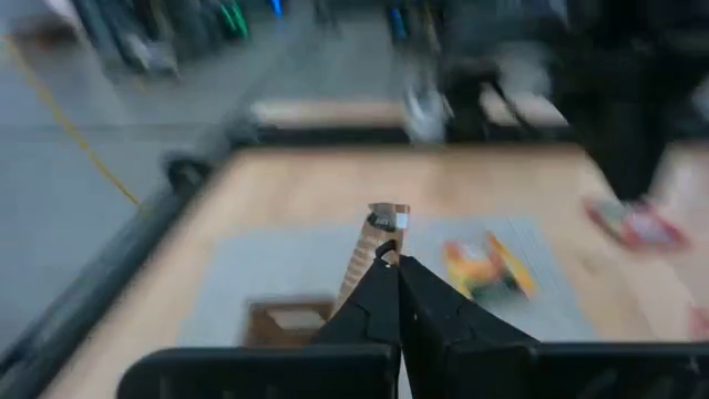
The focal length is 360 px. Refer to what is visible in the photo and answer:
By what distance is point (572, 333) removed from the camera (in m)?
0.288

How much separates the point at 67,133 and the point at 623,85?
3664 mm

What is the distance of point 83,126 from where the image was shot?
2914 mm

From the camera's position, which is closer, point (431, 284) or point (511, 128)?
point (431, 284)

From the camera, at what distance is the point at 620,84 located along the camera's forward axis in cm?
16.2

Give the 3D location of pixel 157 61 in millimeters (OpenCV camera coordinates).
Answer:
(-2106, -1497, 3757)

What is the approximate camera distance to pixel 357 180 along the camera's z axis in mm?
487

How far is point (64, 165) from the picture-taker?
2.425 metres

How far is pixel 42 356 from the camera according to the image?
30.2 cm

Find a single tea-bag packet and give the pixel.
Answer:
[370,244]

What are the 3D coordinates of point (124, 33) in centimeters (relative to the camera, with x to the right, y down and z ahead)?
(-243.1, -177.0, 370.9)

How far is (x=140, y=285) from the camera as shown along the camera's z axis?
0.373 m

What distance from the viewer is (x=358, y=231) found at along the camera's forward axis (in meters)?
0.407

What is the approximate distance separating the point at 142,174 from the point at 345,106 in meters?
2.070

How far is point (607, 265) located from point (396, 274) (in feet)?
1.115

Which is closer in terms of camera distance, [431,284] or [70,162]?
[431,284]

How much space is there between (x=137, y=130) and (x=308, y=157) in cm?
282.4

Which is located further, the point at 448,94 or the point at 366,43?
the point at 366,43
